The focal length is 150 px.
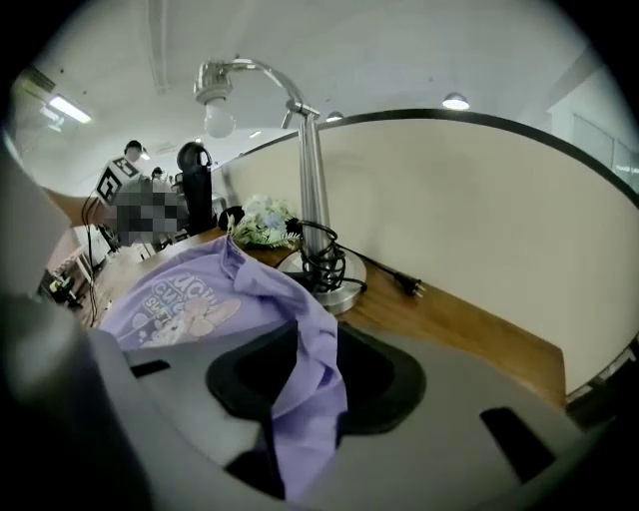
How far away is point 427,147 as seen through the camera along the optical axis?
0.151m

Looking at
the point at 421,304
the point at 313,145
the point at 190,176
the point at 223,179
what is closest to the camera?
the point at 313,145

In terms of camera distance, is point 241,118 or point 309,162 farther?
point 241,118

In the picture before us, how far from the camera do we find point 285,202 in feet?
1.339

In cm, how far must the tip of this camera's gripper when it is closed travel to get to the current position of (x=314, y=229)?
11.4

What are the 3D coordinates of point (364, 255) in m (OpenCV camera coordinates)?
(0.097, 0.015, 0.305)

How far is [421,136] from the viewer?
149mm

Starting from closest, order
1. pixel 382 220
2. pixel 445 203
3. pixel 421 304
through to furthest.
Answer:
1. pixel 445 203
2. pixel 421 304
3. pixel 382 220

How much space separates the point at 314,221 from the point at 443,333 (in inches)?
9.06

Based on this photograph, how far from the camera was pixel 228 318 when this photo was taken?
16.6 centimetres

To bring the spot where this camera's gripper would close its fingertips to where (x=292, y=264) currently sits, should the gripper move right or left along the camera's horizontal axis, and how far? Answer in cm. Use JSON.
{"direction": "left", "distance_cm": 4.0}

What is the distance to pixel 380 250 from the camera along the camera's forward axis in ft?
0.892

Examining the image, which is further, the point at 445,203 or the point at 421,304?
the point at 421,304

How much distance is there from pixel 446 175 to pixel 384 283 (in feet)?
0.620

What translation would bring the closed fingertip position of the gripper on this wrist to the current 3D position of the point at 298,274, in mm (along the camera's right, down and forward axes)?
(-19, -20, 80)

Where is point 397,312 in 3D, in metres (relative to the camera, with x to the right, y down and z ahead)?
(0.114, 0.092, 0.191)

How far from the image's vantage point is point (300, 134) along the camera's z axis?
141 millimetres

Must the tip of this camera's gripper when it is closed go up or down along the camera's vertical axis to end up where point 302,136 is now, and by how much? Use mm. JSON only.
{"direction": "up", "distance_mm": 175}

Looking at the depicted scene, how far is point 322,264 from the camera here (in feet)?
0.663

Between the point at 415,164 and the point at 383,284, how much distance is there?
193mm

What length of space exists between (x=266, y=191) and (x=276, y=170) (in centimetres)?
11.8

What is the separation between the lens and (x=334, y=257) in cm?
21.1

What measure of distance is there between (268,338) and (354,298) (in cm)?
15.6

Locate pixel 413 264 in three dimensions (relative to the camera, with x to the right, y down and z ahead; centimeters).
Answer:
(16.3, 2.8, 23.2)

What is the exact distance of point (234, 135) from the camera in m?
3.207

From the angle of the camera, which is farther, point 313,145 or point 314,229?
point 314,229

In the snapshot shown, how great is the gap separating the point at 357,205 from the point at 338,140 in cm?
12.8
